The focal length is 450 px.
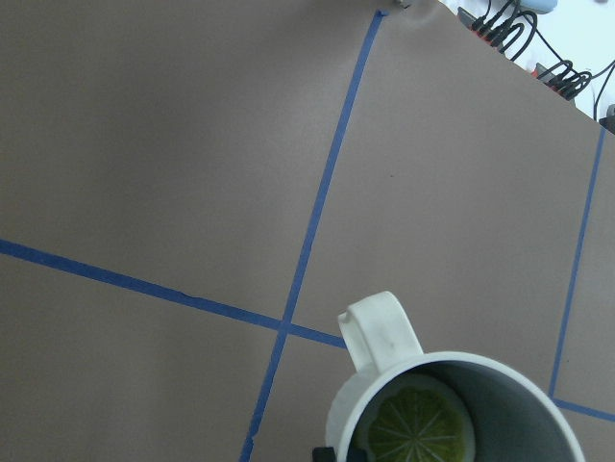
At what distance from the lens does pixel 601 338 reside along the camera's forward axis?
2.075ft

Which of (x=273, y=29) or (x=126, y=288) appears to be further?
(x=273, y=29)

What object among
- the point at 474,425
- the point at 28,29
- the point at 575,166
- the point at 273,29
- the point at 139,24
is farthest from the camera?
the point at 575,166

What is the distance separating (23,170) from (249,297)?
20.8 centimetres

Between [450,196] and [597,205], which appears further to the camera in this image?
[597,205]

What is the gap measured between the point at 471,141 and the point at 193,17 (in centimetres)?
34.0

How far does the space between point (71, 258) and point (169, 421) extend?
15.8cm

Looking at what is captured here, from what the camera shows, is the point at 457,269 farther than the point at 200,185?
Yes

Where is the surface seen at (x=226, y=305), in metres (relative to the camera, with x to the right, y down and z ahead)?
(-0.074, 0.065, 0.403)

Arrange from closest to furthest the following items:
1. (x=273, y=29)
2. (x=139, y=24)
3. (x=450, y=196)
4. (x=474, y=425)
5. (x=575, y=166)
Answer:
(x=474, y=425)
(x=139, y=24)
(x=273, y=29)
(x=450, y=196)
(x=575, y=166)

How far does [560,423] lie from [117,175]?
13.52 inches

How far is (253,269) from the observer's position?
41.5cm

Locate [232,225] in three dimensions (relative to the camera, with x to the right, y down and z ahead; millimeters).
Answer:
(-69, -7, 408)

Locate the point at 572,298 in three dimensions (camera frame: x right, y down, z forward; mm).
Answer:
(361, 89, 609)

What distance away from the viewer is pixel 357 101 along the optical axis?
0.472 m

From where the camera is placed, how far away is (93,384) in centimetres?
35.5

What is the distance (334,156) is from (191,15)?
0.605 ft

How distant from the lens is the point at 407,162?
0.497 meters

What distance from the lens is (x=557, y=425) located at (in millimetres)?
183

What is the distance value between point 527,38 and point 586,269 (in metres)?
0.355

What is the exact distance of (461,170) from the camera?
0.531 meters

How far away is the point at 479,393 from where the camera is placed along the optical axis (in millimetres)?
208

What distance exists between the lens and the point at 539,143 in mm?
591
